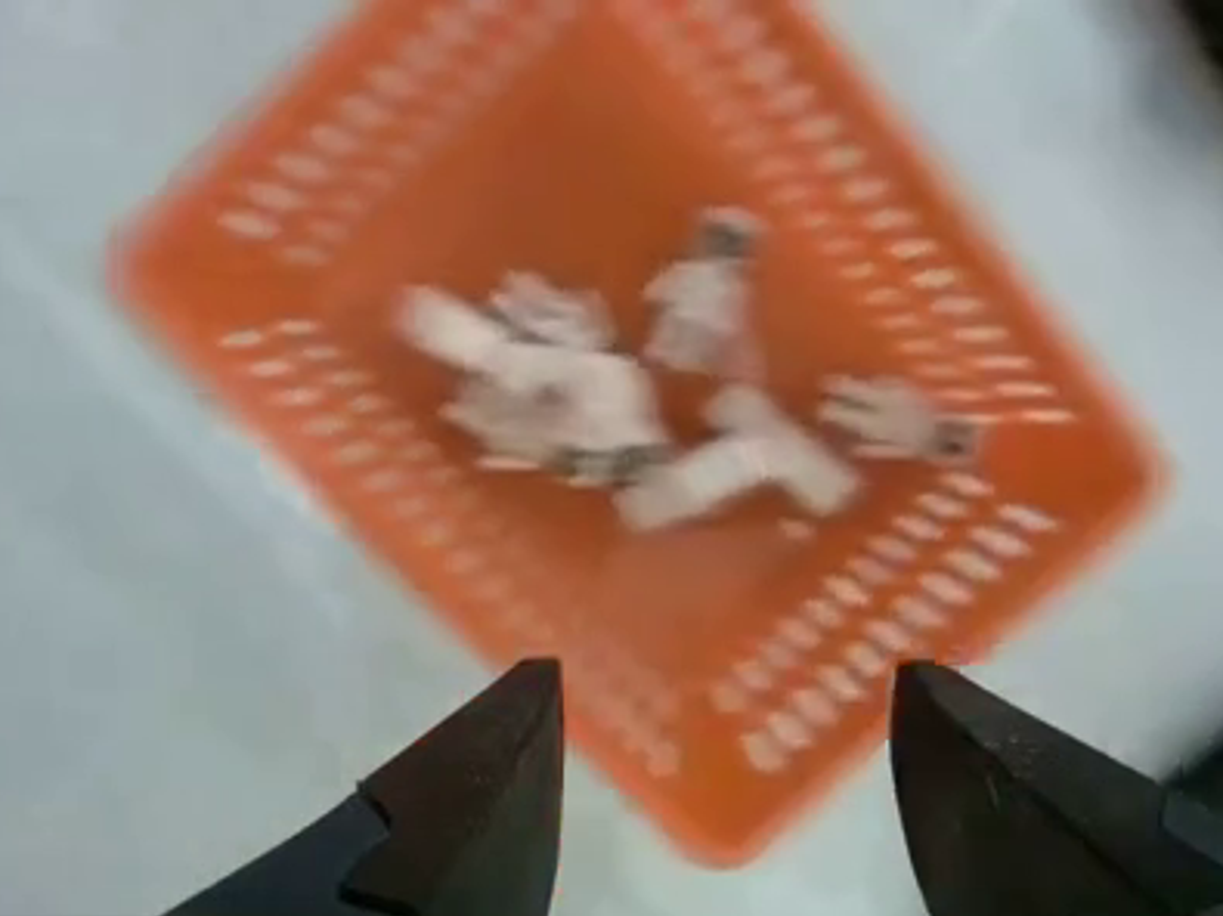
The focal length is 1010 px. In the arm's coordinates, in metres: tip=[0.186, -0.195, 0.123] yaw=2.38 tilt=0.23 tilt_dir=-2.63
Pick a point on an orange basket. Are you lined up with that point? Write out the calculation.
Orange basket: at (500, 134)
Where the gripper would land: (670, 553)
Gap right in the image ≈ -0.036 m
Gap up in the image ≈ 0.089 m
Image right, in the arm's axes = (cos(yaw), sin(yaw)) = (cos(2.38), sin(2.38)) = (-0.724, 0.690)
Image up, in the arm's axes = (-sin(yaw), cos(yaw)) = (-0.690, -0.724)
Move = gap right × image right + gap up × image up = -0.036 × (-0.724, 0.690) + 0.089 × (-0.690, -0.724) = (-0.035, -0.089) m
Goal = tip + move = (0.186, -0.195) + (-0.035, -0.089) = (0.151, -0.284) m
Length of the move = √((-0.035)² + (-0.089)²) = 0.096 m
Lined up (within 0.02 m)? 0.096 ≥ 0.02, so no
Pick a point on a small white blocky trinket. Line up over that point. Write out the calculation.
Small white blocky trinket: at (701, 289)
Where the gripper would land: (670, 553)
Gap right in the image ≈ 0.005 m
Gap up in the image ≈ 0.057 m
Image right, in the arm's axes = (cos(yaw), sin(yaw)) = (cos(2.38), sin(2.38)) = (-0.724, 0.690)
Image up, in the arm's axes = (-sin(yaw), cos(yaw)) = (-0.690, -0.724)
Move = gap right × image right + gap up × image up = 0.005 × (-0.724, 0.690) + 0.057 × (-0.690, -0.724) = (-0.043, -0.038) m
Goal = tip + move = (0.186, -0.195) + (-0.043, -0.038) = (0.143, -0.233) m
Length of the move = √((-0.043)² + (-0.038)²) = 0.057 m
Lined up before moving (within 0.02 m)? 0.057 ≥ 0.02, so no
